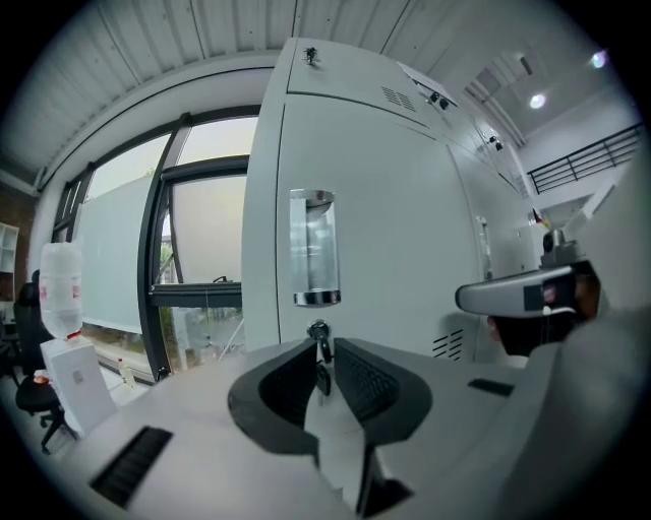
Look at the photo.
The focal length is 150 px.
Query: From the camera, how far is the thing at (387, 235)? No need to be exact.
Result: It's about 15 cm away.
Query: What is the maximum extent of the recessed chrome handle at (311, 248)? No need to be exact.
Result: close to 11 cm
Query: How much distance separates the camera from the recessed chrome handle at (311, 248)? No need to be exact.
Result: Roughly 13 cm.
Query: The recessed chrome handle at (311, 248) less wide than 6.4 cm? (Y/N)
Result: Y.
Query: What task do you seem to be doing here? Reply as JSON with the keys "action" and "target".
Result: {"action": "open", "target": "light-coloured cabinet door"}
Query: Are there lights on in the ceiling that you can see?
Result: Yes, there are lights shining on the ceiling at the upper right.
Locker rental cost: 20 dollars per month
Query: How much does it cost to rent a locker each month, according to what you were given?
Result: Renting a locker costs 20 dollars per month.
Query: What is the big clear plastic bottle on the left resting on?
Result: The big clear bottle is resting on top of a white dispenser.
